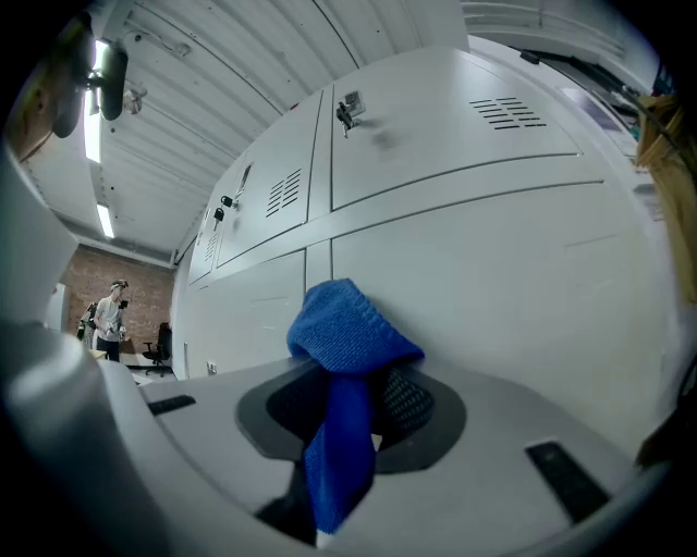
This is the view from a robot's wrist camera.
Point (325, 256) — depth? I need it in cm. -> About 15 cm
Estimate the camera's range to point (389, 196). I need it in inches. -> About 5 in
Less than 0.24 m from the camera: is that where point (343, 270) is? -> Yes
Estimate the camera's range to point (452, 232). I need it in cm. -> About 10 cm
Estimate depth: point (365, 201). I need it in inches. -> About 5 in
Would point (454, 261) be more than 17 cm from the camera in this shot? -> No
